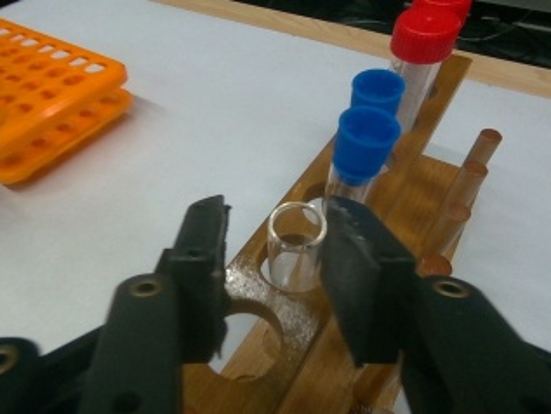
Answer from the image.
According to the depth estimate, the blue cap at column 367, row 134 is 10.3 centimetres from the camera.
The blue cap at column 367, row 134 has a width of 1.4 centimetres.
